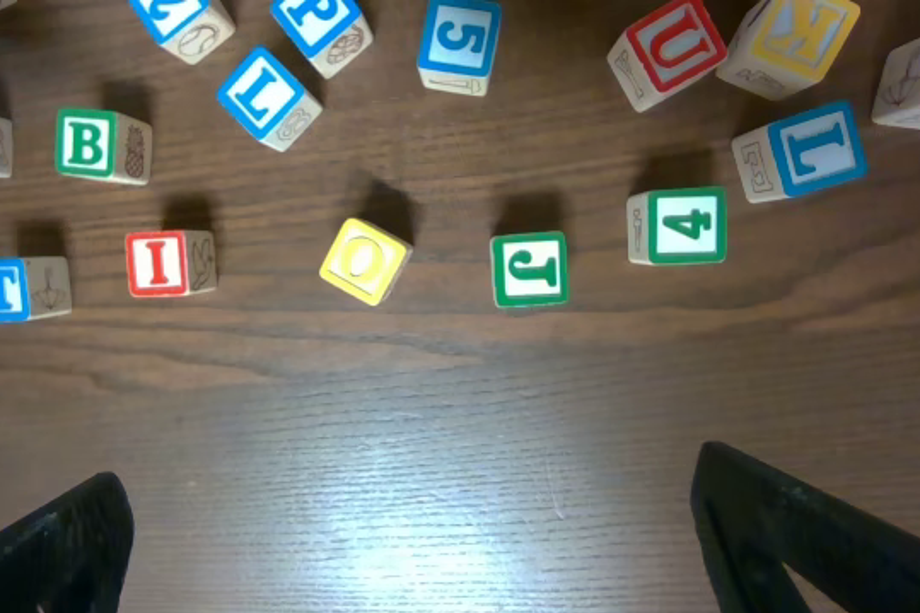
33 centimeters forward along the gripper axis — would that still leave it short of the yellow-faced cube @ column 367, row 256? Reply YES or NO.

NO

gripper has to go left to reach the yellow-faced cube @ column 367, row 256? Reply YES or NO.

YES

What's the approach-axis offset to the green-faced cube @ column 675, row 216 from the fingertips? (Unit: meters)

0.146 meters

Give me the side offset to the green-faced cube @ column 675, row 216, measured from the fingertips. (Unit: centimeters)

Right 11.2 centimeters

